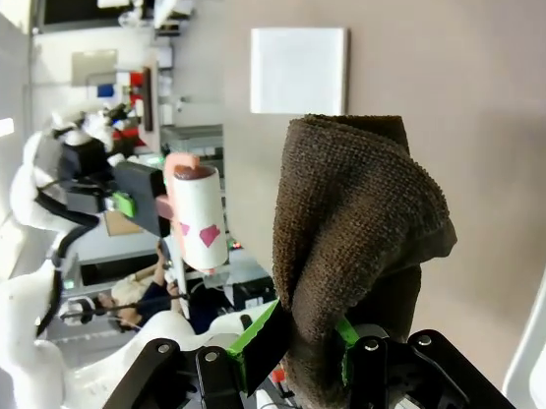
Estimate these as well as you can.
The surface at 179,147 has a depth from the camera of 209.9cm.
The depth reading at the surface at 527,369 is 21.3cm.
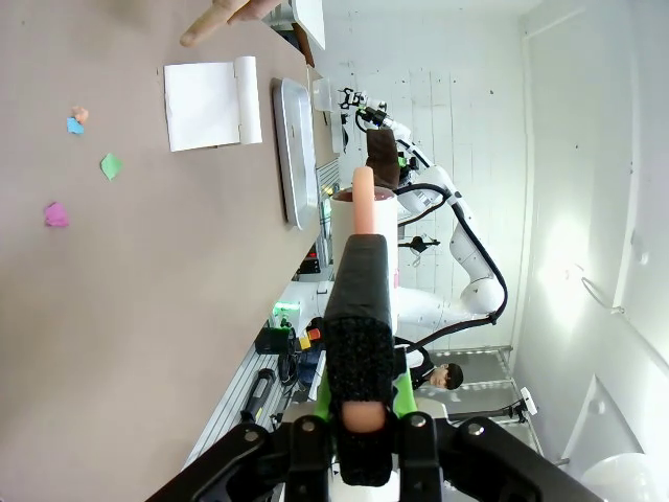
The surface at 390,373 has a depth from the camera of 10.0cm.
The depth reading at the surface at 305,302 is 115.0cm.
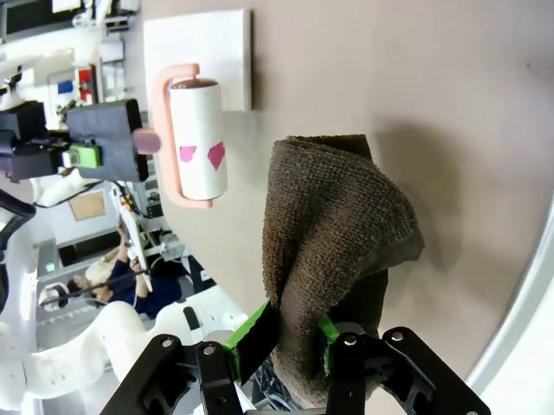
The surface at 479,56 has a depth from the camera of 12.8cm.
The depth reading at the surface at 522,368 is 13.8cm.
